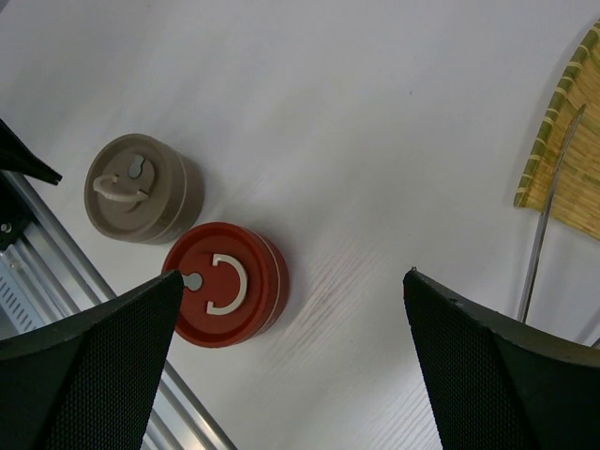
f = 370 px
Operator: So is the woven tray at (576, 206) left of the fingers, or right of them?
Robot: Right.
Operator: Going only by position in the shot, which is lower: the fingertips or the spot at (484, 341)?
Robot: The spot at (484, 341).
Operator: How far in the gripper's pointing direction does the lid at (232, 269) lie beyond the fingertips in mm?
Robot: 106 millimetres.
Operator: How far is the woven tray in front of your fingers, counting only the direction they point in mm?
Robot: 119 millimetres.
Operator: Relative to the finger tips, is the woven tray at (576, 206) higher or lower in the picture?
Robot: Higher.
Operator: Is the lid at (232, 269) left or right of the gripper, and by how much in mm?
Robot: 58 millimetres to the left.
